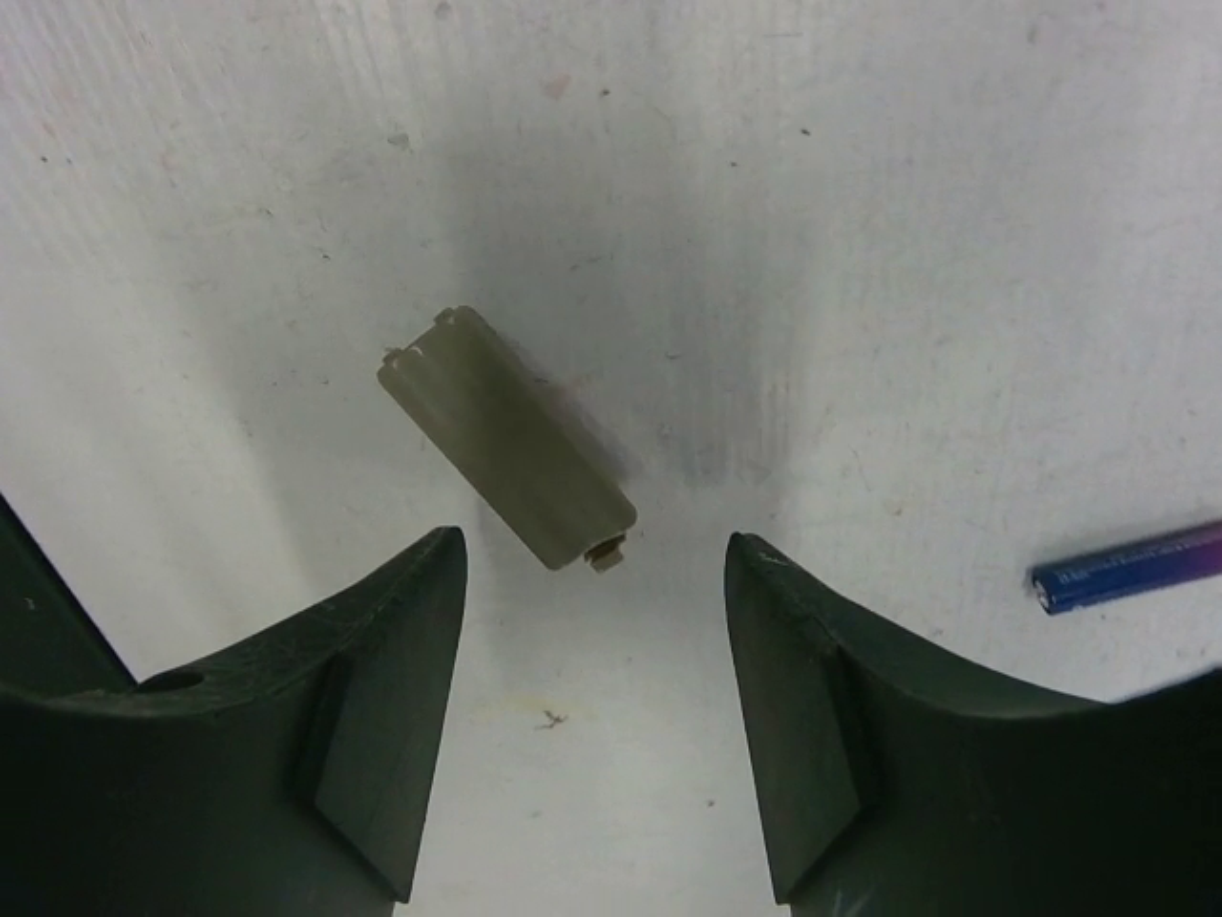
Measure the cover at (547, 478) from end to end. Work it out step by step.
Real span ≈ 6.1 cm
Edges: (420, 338), (620, 559)
Apparent span = √((620 − 420)² + (559 − 338)²) = 298 px
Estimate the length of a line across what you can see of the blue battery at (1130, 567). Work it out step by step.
Real span ≈ 1.1 cm
Edges: (1124, 542), (1136, 592)
Apparent span = √((1136 − 1124)² + (592 − 542)²) = 51 px
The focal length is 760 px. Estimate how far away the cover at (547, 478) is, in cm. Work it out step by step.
Depth = focal length × real span ÷ apparent span = 760 × 6.1 ÷ 298 = 15.6 cm
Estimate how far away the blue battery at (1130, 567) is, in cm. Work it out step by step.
Depth = focal length × real span ÷ apparent span = 760 × 1.1 ÷ 51 = 16.4 cm
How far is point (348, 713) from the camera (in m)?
0.081
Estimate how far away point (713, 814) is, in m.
0.230
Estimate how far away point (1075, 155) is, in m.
0.123
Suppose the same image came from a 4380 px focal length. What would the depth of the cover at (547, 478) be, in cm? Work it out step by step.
Depth = focal length × real span ÷ apparent span = 4380 × 6.1 ÷ 298 = 89.7 cm
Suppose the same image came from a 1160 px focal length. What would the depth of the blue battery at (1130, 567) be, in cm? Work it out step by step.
Depth = focal length × real span ÷ apparent span = 1160 × 1.1 ÷ 51 = 25.0 cm
